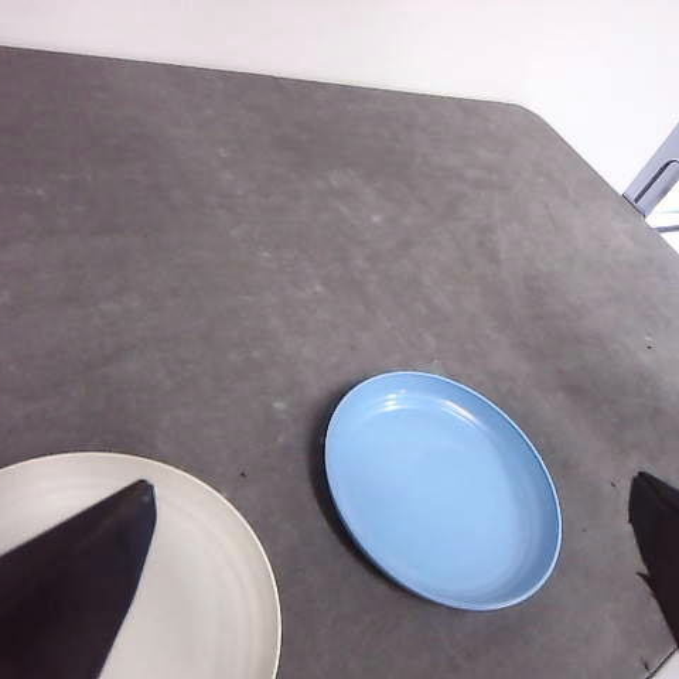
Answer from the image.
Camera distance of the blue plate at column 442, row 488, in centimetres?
I'd say 49.7 cm.
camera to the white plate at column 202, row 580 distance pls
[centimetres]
Roughly 38.5 cm from the viewpoint.
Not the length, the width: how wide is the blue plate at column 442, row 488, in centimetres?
About 19.7 cm, judging by the image.
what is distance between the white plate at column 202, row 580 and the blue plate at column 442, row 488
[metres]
Around 0.190 m, point to point.
